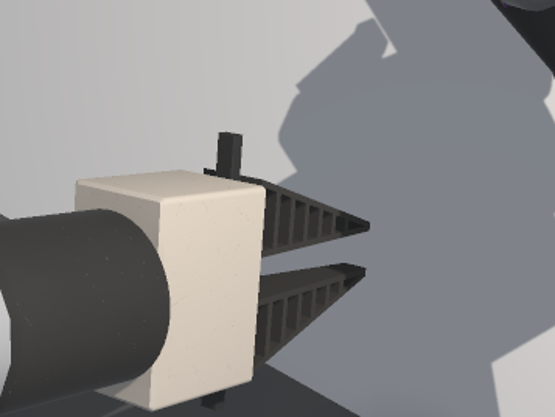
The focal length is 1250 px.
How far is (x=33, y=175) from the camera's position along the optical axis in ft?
2.76

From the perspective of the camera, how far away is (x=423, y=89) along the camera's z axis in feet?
2.67

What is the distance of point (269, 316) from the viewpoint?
542 mm

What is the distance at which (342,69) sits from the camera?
82.2 cm
